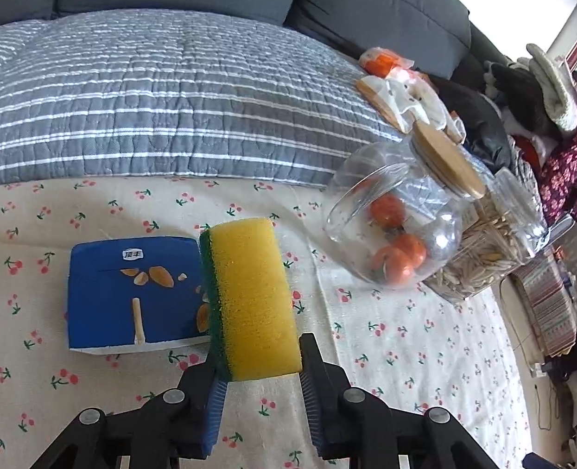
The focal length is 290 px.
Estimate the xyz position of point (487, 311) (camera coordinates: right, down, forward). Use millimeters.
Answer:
(291, 100, 328)

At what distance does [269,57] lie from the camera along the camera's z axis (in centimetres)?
33.4

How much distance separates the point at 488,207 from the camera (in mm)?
226

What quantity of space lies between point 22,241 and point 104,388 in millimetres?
123

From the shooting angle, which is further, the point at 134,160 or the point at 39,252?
the point at 134,160

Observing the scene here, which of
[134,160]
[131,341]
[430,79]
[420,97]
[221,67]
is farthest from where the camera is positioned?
[430,79]

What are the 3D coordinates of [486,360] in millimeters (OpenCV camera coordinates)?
(255, 146, 268)

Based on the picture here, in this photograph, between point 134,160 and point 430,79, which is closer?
point 134,160

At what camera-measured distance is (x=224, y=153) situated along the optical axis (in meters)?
0.241

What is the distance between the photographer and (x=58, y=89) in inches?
6.84

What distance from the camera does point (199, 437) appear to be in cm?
5.6

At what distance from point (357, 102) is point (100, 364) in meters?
0.374

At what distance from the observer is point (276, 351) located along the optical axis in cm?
8.2

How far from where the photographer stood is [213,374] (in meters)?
0.082

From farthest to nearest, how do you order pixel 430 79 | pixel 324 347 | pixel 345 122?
pixel 430 79 → pixel 345 122 → pixel 324 347

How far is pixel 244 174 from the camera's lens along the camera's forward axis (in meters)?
0.257

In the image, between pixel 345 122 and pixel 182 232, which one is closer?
pixel 182 232

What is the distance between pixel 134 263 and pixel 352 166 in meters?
0.186

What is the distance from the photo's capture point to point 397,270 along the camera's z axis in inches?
9.21

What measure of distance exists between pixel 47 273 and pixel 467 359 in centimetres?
39.7

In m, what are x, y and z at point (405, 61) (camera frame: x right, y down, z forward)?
(0.273, -0.404, 0.527)

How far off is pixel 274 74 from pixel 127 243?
0.248 m

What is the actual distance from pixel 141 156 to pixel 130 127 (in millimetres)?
28
